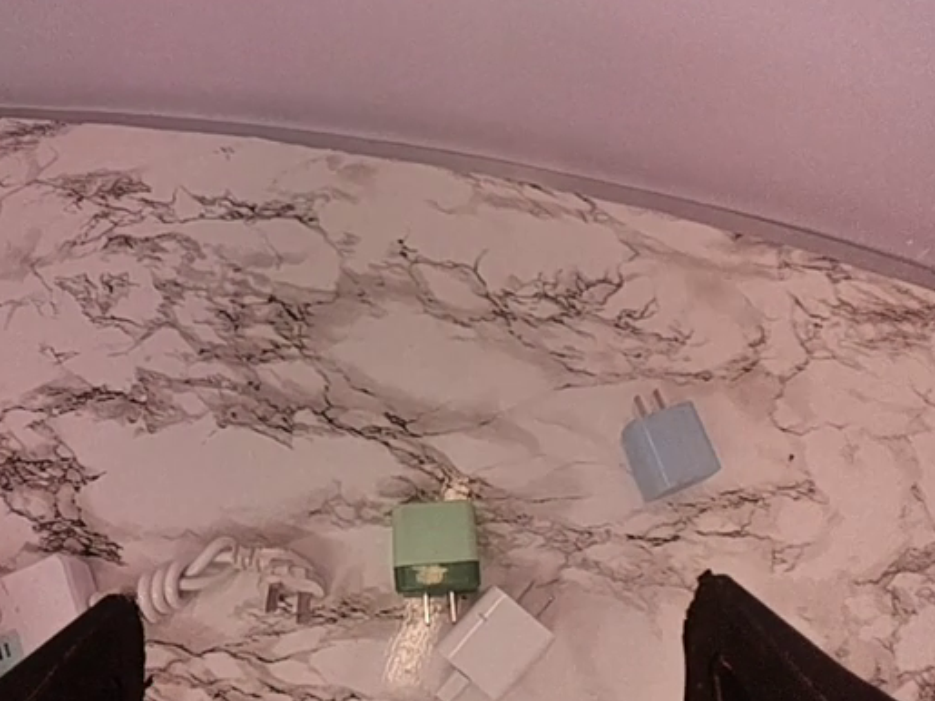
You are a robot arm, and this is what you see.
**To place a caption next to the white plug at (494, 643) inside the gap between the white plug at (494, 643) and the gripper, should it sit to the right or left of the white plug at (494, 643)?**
Left.

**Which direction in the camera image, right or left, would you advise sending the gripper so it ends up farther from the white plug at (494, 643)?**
Left.

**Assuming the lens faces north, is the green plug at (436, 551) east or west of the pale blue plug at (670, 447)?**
West.

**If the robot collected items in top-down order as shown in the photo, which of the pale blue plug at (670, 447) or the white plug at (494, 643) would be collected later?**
The white plug.

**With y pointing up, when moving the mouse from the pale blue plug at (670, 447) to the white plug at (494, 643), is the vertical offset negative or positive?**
Negative.

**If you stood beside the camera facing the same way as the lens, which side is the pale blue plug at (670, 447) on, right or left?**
Right.

